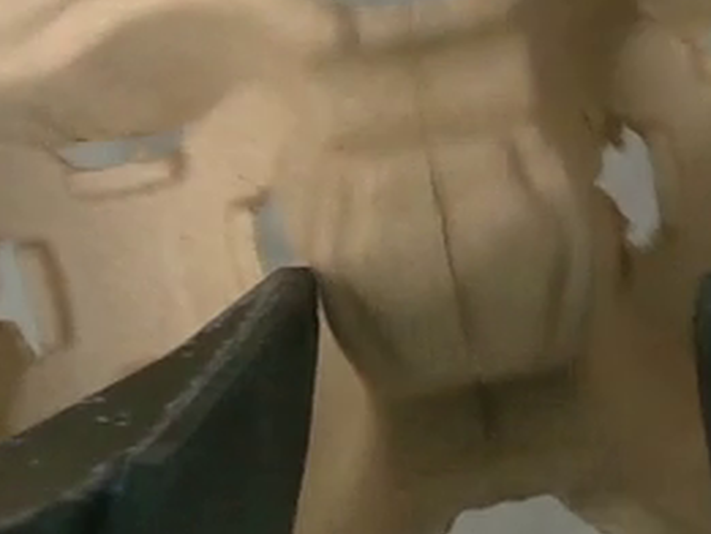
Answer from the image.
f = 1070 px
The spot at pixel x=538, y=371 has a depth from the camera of 14.2 centimeters.
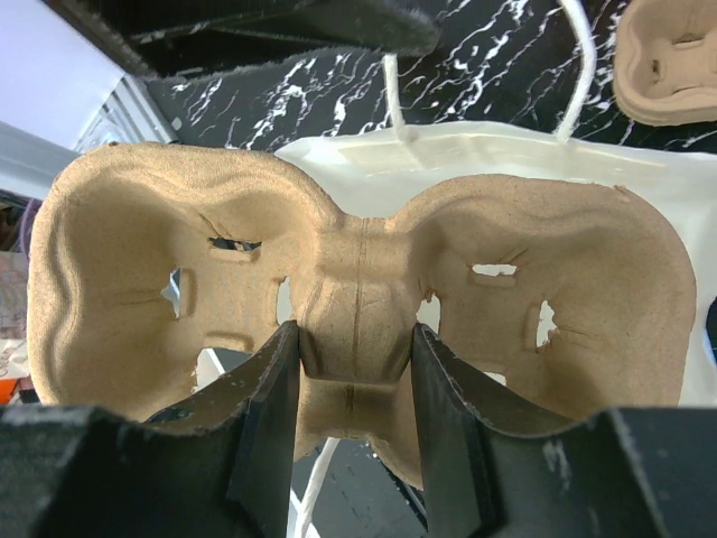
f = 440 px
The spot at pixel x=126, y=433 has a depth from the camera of 4.0 centimeters.
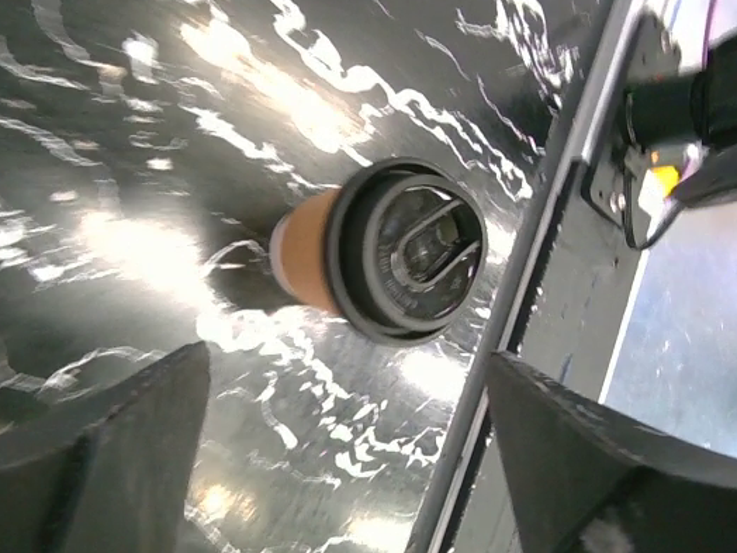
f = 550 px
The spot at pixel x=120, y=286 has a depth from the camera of 27.4 centimeters.
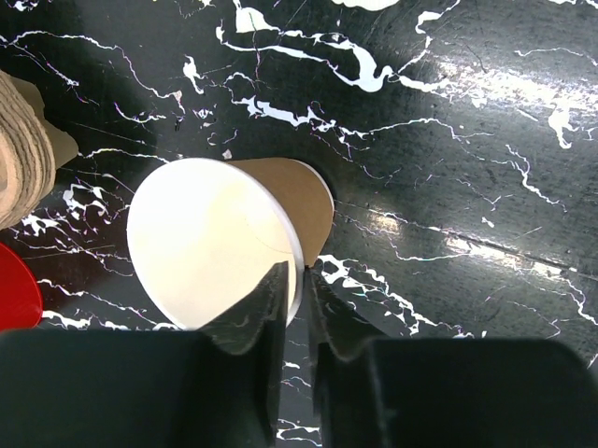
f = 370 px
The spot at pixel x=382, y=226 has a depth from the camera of 23.0 centimeters.
